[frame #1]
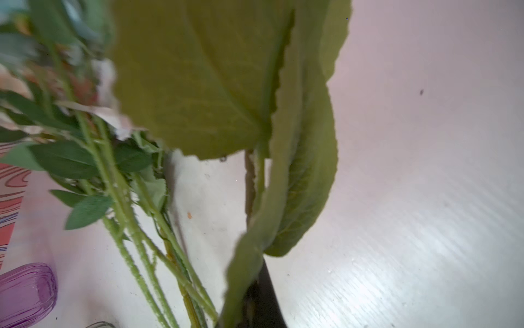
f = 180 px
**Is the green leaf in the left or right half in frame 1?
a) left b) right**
a)

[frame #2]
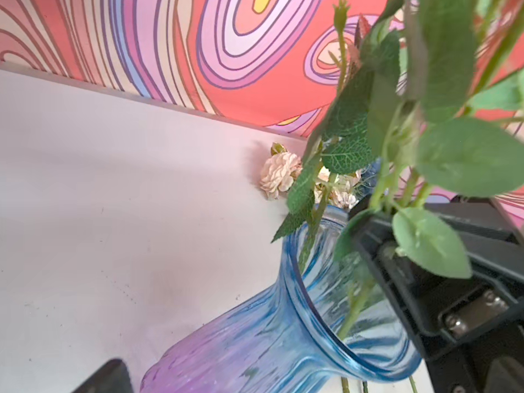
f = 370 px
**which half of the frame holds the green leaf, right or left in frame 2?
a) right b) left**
a)

